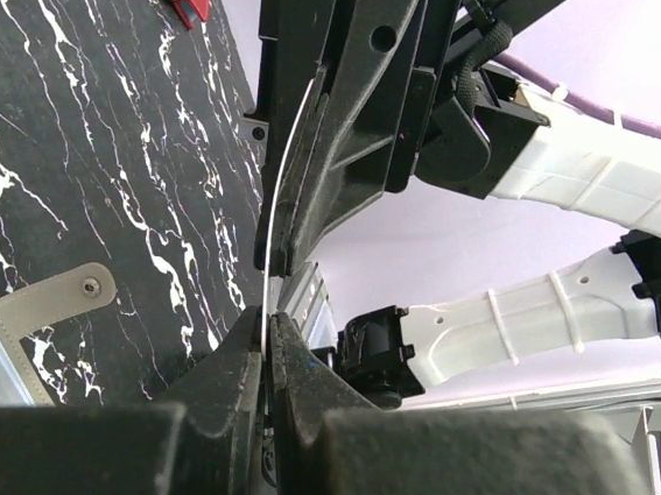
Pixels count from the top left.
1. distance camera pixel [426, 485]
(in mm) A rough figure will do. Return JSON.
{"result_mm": 31}
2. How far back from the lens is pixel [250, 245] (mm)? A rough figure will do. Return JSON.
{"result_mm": 549}
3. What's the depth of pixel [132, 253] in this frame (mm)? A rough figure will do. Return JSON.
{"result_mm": 330}
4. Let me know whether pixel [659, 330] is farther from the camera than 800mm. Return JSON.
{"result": false}
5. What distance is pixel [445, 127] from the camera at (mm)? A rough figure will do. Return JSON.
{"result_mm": 272}
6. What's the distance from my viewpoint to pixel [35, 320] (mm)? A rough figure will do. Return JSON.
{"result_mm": 222}
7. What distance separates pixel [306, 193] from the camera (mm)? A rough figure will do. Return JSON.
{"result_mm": 158}
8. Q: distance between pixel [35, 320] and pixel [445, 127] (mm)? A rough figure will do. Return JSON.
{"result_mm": 226}
